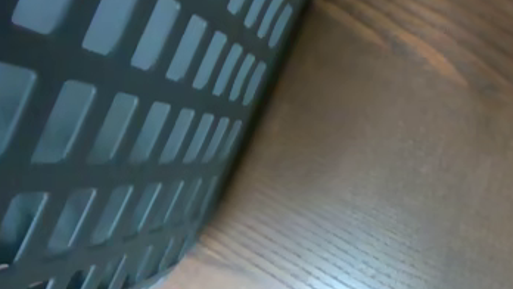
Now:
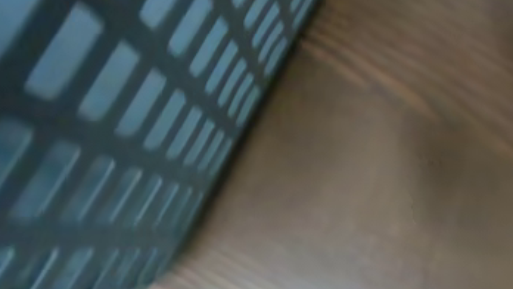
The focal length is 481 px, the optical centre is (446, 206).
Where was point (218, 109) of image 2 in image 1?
[218, 98]
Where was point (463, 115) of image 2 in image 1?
[492, 77]
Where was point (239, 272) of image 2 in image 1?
[264, 244]
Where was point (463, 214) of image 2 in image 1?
[490, 187]
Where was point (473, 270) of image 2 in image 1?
[500, 246]
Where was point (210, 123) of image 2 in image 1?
[209, 114]
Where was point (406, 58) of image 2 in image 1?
[429, 11]
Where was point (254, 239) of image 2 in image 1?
[276, 212]
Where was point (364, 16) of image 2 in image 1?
out of view
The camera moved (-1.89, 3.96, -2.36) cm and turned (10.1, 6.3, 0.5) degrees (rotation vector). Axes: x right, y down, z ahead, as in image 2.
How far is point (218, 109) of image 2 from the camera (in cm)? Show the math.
Same point in image 1: (218, 98)
Lens distortion: small
Without the rotation = (218, 98) rotated by (-10.1, -6.3, -0.5) degrees = (155, 183)
Disparity in y = 183 - 109 = 74 px
Pixels from centre = 183 - 206 = -23 px
Depth = (focal length * move down - pixels from centre * move ahead) / disparity = (481 * 3.96 - (-23) * (-2.36)) / 74 = (1904.76 - 54.28) / 74 = 1850.48 / 74 = 25.0 cm
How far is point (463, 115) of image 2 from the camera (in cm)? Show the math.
Same point in image 1: (492, 77)
Lens distortion: small
Without the rotation = (492, 77) rotated by (-10.1, -6.3, -0.5) degrees = (438, 165)
Disparity in y = 165 - 115 = 50 px
Pixels from centre = 165 - 206 = -41 px
Depth = (focal length * move down - pixels from centre * move ahead) / disparity = (481 * 3.96 - (-41) * (-2.36)) / 50 = (1904.76 - 96.76) / 50 = 1808 / 50 = 36.2 cm
